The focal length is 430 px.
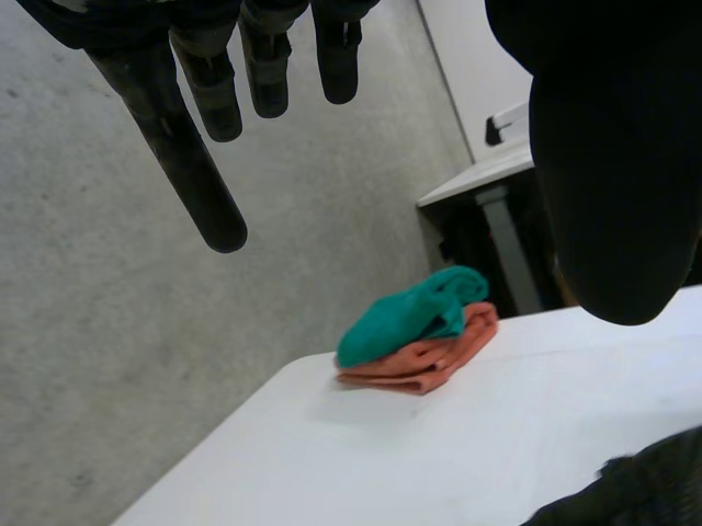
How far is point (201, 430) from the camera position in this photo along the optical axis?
72.0cm

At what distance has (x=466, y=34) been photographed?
7.528 ft

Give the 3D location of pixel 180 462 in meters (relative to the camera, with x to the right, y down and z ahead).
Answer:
(-0.268, 0.307, 0.668)

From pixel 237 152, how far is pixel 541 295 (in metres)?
1.239

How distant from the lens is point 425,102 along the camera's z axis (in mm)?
2137

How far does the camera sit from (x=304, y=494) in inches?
18.22

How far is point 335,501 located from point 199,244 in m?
0.541

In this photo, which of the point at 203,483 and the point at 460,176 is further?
the point at 460,176

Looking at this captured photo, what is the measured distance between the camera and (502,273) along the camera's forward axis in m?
1.786

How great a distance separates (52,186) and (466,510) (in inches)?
26.41

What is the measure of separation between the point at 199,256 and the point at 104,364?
0.835ft

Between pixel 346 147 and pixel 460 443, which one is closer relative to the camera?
pixel 460 443

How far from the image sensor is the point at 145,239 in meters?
0.721

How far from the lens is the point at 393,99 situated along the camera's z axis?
179.5 cm

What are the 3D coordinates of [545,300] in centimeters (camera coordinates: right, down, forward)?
(74.5, 13.2, 165.3)

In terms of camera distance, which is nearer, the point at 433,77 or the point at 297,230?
the point at 297,230

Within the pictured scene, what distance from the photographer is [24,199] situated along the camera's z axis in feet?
1.919

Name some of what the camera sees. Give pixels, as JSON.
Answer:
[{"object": "dark cloth", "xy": [648, 493]}]
